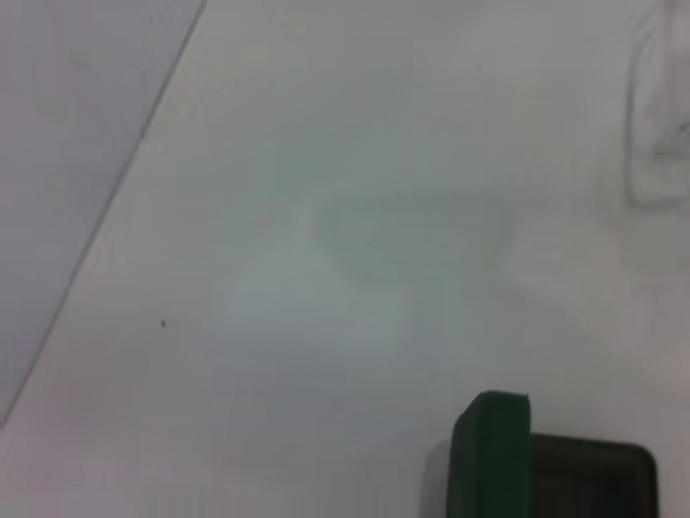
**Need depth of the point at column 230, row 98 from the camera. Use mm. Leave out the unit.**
442

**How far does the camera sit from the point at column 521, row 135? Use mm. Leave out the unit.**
371

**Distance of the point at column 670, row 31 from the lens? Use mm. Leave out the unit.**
379

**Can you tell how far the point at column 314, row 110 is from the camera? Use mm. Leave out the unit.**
419

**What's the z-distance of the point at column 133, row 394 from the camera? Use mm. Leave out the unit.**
357

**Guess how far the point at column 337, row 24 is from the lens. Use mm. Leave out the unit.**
450

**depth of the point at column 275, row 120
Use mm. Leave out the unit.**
423

